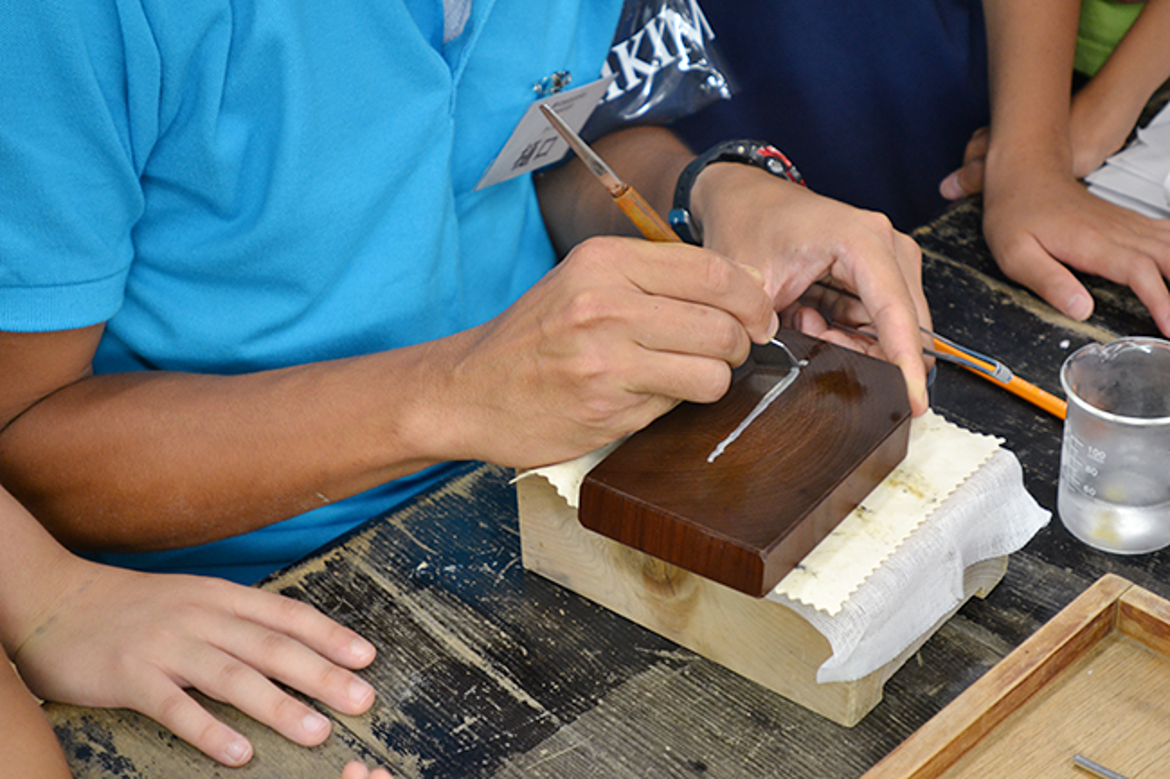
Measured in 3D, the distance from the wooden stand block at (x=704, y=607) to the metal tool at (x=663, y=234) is 14 centimeters.
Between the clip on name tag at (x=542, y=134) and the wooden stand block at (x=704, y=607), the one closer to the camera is the wooden stand block.
